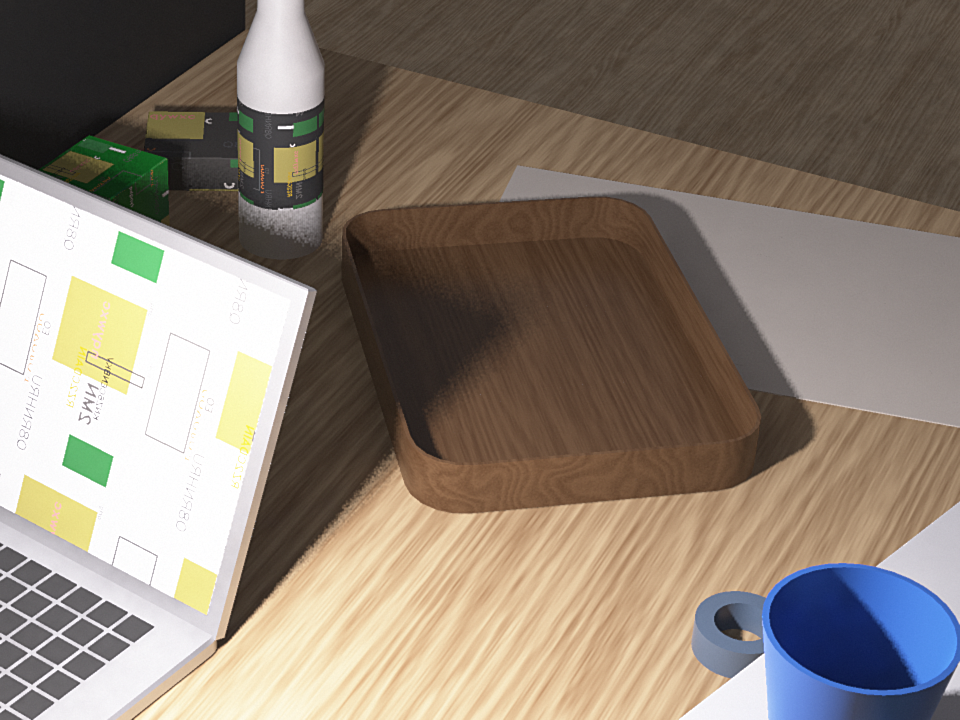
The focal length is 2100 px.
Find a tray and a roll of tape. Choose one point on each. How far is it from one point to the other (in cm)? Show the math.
Tray: pixel (542, 356), depth ≈ 139.8 cm
Roll of tape: pixel (726, 617), depth ≈ 117.5 cm
Gap across the image ≈ 17.5 cm
Depth gap = 139.8 − 117.5 = 22.3 cm
Distance = √(gap across the image² + depth gap²) = √(17.5² + 22.3²) = 28.3 cm
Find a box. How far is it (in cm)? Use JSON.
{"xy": [196, 149], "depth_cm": 156.3}
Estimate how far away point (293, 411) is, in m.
1.337
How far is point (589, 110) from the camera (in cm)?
381.9
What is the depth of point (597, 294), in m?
1.467
